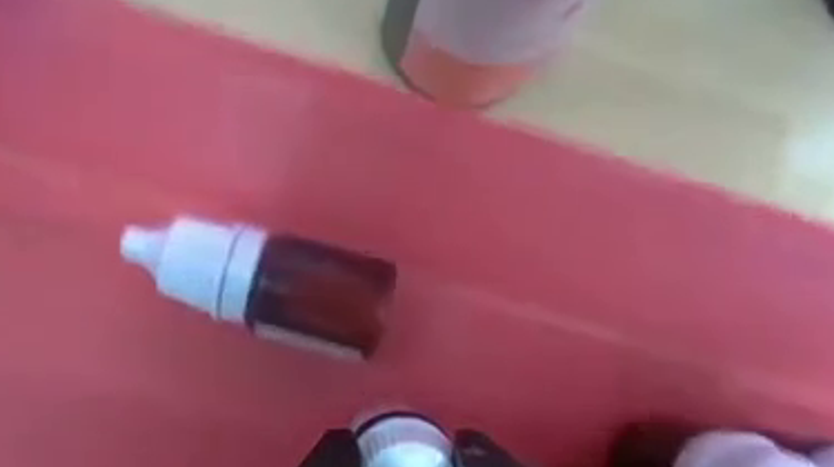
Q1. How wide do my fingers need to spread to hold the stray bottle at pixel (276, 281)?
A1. ~1.6 cm

